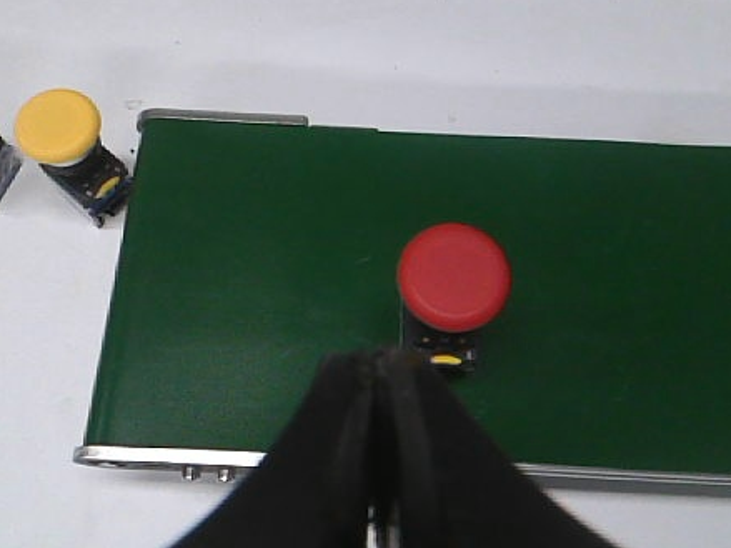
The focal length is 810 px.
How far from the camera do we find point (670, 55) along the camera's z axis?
47.4 cm

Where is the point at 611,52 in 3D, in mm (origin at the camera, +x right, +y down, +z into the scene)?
(145, -130, 474)

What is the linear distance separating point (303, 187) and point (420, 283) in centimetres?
10.1

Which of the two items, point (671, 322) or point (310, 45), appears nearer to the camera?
point (671, 322)

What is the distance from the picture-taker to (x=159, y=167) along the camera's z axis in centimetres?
36.8

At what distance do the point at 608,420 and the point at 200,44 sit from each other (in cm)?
30.6

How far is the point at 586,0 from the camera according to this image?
0.487 metres

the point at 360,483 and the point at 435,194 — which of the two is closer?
the point at 360,483

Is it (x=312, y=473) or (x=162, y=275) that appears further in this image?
(x=162, y=275)

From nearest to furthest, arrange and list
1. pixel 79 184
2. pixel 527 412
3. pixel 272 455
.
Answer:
pixel 272 455 → pixel 527 412 → pixel 79 184

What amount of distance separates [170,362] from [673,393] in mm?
204

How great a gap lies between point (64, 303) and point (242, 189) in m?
0.121

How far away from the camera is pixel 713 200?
36.5cm

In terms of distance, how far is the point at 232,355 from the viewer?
1.111 feet

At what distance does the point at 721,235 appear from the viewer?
1.180 ft

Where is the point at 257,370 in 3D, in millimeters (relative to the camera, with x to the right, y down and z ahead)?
(-44, 39, 337)

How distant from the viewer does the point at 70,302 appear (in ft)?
1.363

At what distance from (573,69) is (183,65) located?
0.741 ft

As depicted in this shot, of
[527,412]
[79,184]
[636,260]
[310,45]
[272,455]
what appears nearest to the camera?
[272,455]

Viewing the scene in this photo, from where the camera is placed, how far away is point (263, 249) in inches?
13.98

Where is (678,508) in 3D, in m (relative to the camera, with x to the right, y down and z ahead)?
(0.145, 0.108, 0.388)

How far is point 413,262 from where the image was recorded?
29.0cm

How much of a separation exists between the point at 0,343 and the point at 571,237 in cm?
27.9
